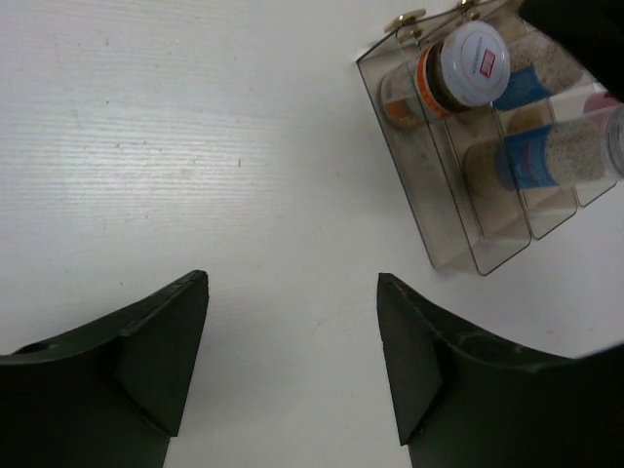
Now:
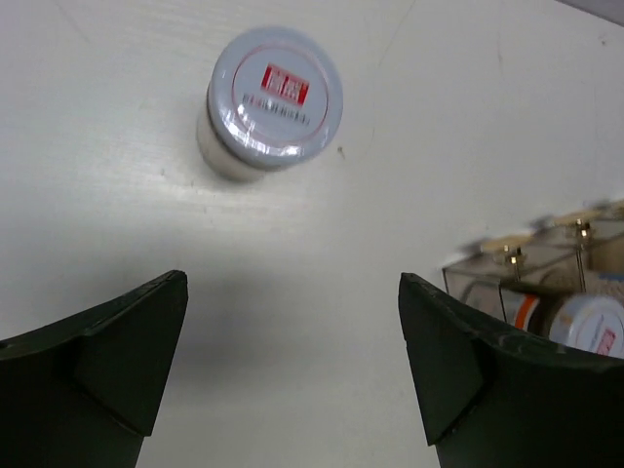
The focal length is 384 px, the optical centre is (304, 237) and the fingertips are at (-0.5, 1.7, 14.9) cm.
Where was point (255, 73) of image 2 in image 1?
out of view
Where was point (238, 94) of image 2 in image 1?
out of view
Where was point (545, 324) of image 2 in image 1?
[436, 63]
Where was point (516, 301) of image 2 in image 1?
[416, 60]
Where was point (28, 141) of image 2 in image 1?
out of view
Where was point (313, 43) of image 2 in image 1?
out of view
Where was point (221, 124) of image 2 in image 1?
out of view
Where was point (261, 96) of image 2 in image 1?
out of view
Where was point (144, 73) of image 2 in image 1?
out of view
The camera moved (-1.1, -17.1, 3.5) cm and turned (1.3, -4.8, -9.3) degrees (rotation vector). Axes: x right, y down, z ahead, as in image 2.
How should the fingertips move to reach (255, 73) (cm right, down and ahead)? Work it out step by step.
In image 1: out of view, so can't triangulate
Estimated depth ≈ 16.7 cm
Right of the camera = (x - centre x) * depth / focal length = (255 - 304) * 16.7 / 384 = -2.1 cm
Down from the camera = (y - centre y) * depth / focal length = (73 - 237) * 16.7 / 384 = -7.1 cm
From the fingertips = (right, down, depth) - fingertips = (-2.1, -7.1, 16.7) - (-0.5, 1.7, 14.9) = (-1.6, -8.8, 1.8) cm
Is that point where the fingertips would close? no
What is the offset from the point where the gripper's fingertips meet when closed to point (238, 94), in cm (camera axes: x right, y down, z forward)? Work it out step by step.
In image 1: out of view, so can't triangulate
Estimated depth ≈ 16.5 cm
Right of the camera = (x - centre x) * depth / focal length = (238 - 304) * 16.5 / 384 = -2.8 cm
Down from the camera = (y - centre y) * depth / focal length = (94 - 237) * 16.5 / 384 = -6.1 cm
From the fingertips = (right, down, depth) - fingertips = (-2.8, -6.1, 16.5) - (-0.5, 1.7, 14.9) = (-2.3, -7.8, 1.6) cm
Is that point where the fingertips would close? no
